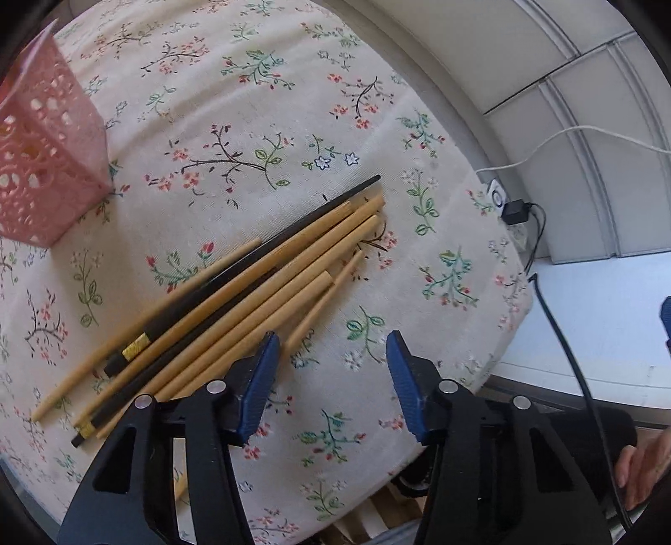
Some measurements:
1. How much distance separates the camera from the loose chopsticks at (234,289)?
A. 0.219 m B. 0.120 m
B. 0.120 m
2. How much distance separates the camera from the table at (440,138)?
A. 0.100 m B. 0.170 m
B. 0.170 m
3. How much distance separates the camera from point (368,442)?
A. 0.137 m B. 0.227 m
A. 0.137 m
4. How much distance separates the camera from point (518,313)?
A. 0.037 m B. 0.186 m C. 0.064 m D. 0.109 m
B. 0.186 m
